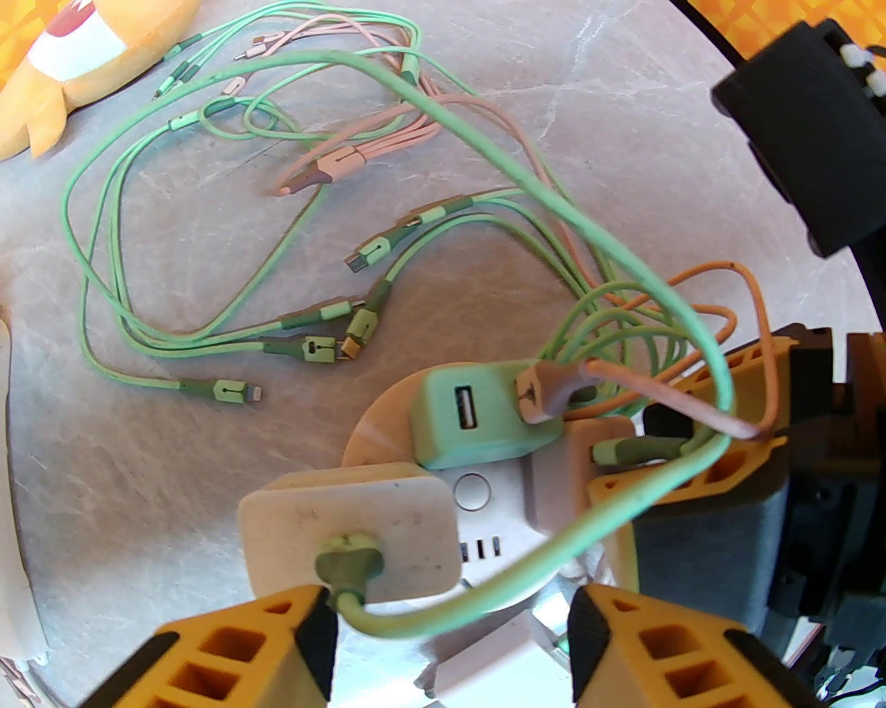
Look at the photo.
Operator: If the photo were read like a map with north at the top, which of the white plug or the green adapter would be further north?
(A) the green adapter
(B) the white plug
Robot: A
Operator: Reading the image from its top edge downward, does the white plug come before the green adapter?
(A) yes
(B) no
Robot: B
